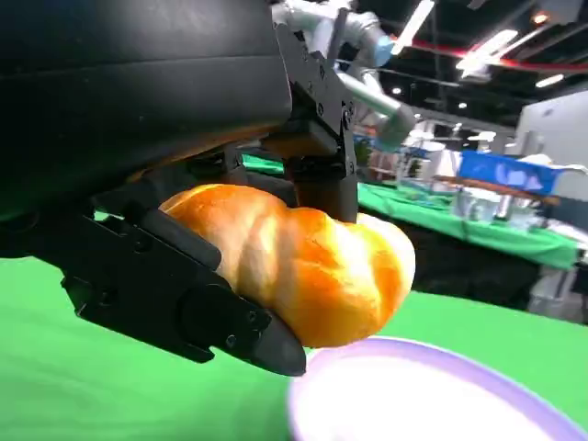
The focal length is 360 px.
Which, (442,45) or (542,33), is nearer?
(542,33)

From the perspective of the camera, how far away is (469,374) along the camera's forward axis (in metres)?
0.283

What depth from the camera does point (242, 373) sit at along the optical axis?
0.866ft

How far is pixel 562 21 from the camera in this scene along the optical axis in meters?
4.063

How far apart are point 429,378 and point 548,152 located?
136.2cm

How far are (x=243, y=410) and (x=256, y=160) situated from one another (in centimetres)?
77.8

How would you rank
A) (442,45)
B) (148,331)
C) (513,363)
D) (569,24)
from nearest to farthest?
(148,331) < (513,363) < (569,24) < (442,45)

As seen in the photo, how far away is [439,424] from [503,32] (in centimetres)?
630.0

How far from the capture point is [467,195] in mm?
901

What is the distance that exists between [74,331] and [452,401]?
28.8 cm

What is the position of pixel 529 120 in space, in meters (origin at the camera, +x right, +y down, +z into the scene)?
(0.952, -0.420, 1.479)

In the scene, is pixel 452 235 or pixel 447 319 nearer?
pixel 447 319

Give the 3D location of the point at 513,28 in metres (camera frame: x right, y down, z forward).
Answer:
(2.961, -2.696, 4.947)

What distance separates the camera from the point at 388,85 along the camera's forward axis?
6.089 metres

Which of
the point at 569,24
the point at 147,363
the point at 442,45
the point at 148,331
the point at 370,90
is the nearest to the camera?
the point at 148,331

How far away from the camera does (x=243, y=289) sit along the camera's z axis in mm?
108

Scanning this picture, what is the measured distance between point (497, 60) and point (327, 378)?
654.5 cm

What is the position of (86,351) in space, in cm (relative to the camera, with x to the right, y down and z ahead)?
(-14.9, 9.1, 25.2)

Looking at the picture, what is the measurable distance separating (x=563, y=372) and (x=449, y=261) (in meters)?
0.524

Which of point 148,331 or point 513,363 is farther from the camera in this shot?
point 513,363

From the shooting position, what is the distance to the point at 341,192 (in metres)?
0.141

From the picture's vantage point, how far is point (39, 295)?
12.21 inches

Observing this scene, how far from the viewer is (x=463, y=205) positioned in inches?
35.19
